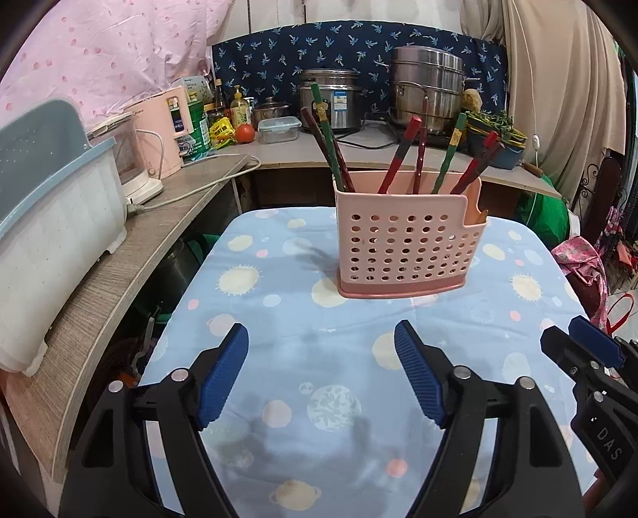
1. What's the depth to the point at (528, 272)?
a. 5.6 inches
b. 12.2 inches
b
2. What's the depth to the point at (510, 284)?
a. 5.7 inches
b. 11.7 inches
b
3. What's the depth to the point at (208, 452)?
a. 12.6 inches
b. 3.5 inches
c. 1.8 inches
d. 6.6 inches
d
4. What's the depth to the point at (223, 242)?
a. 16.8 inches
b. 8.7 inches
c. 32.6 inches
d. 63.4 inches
a
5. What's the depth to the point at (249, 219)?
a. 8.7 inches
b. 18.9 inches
b
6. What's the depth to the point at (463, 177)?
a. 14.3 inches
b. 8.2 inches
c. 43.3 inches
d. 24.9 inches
b
